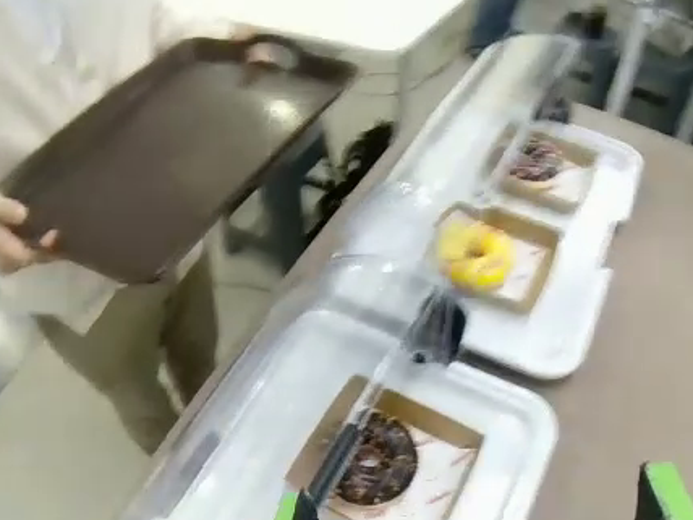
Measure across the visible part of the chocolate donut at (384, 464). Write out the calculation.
Real span ≈ 8.3 cm
Opposite edges: (365, 504), (401, 422)
Apparent span = √((401 - 365)² + (504 - 422)²) = 90 px
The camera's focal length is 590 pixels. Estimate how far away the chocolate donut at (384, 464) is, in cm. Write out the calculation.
Depth = focal length × real span / apparent span = 590 × 8.3 / 90 = 54.4 cm
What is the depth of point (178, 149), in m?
0.575
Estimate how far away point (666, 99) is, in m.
2.278
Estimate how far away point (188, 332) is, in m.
1.031
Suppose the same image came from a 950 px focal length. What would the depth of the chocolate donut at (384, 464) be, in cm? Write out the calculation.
Depth = focal length × real span / apparent span = 950 × 8.3 / 90 = 87.6 cm
